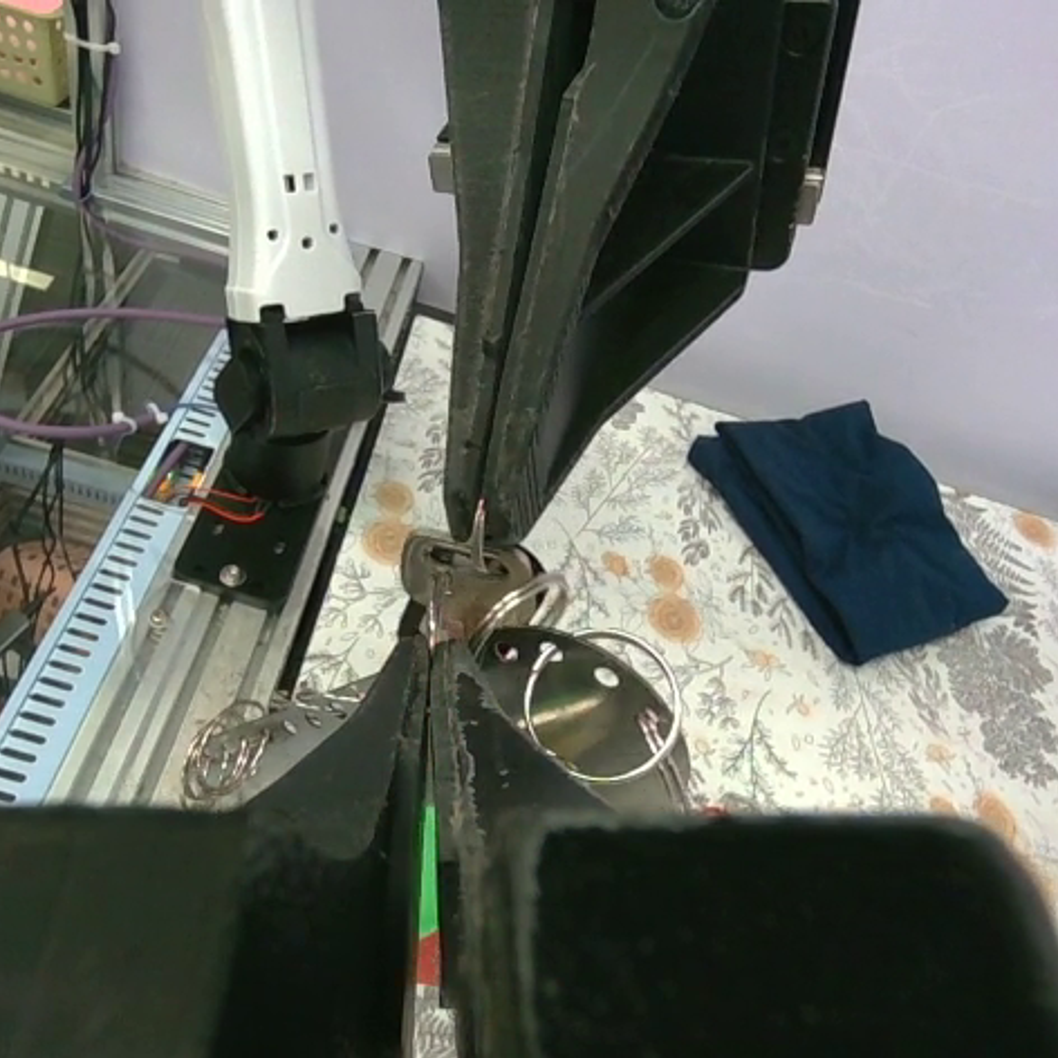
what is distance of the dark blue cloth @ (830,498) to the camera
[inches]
26.6 in
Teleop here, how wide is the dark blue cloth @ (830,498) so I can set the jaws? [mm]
208 mm
